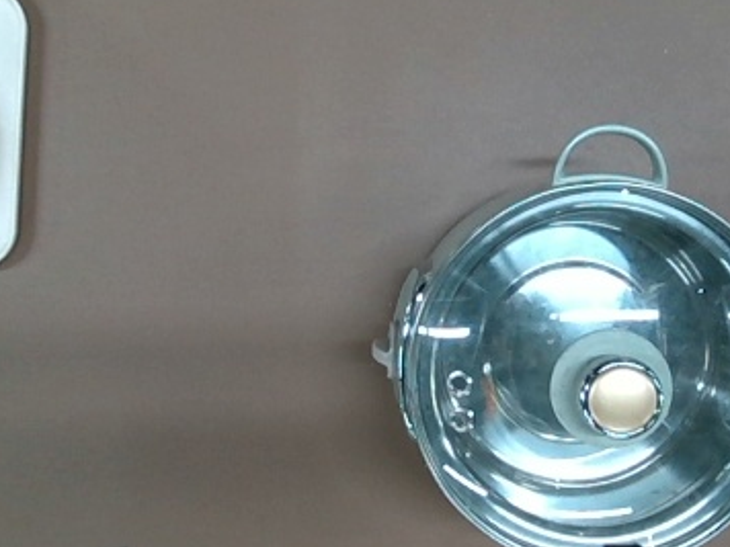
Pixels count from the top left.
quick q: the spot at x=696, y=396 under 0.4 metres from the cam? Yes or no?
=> No.
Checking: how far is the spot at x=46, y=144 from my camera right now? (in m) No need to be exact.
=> 0.63 metres.
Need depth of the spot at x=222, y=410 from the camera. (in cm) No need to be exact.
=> 63 centimetres.
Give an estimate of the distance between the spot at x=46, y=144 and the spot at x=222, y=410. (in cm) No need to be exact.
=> 25 centimetres.
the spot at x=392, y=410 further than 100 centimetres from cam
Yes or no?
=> No.
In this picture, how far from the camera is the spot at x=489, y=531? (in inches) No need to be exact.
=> 19 inches.
